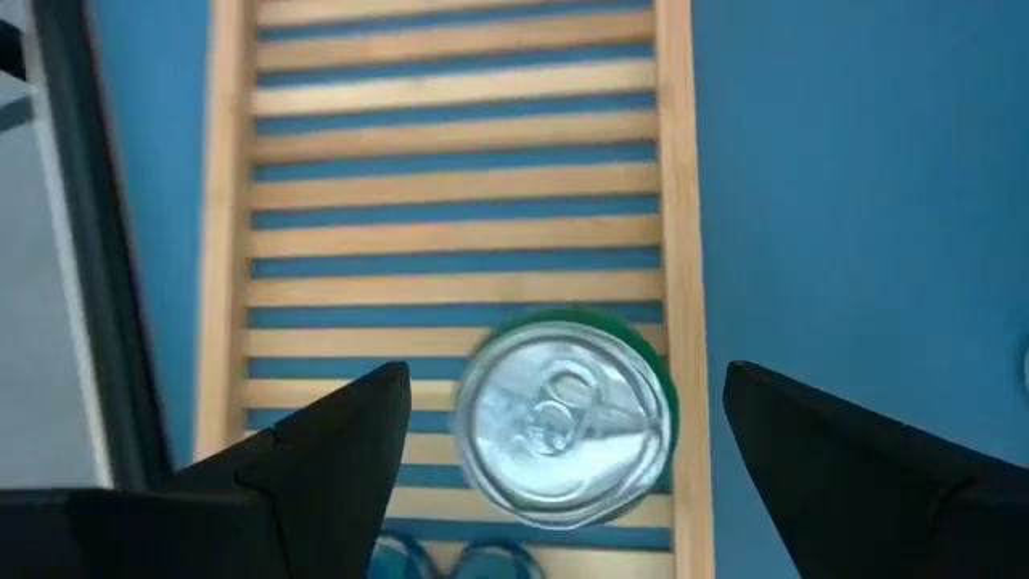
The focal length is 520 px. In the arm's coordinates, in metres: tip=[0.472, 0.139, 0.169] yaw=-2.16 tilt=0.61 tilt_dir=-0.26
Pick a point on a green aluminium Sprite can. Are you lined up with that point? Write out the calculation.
Green aluminium Sprite can: at (566, 415)
Spot straight below the gripper: (585, 393)
Error right in the picture ≈ -0.006 m
Error up in the picture ≈ -0.006 m
Picture right, in the arm's axes = (cos(yaw), sin(yaw)) = (cos(-2.16), sin(-2.16)) = (-0.556, -0.831)
Picture up, in the arm's axes = (-sin(yaw), cos(yaw)) = (0.831, -0.556)
Move = error right × picture right + error up × picture up = -0.006 × (-0.556, -0.831) + (-0.006) × (0.831, -0.556) = (-0.002, 0.008) m
Goal = tip + move = (0.472, 0.139) + (-0.002, 0.008) = (0.470, 0.147) m
Length of the move = √((-0.002)² + 0.008²) = 0.008 m
Lined up (within 0.02 m)? 0.008 < 0.02, so yes
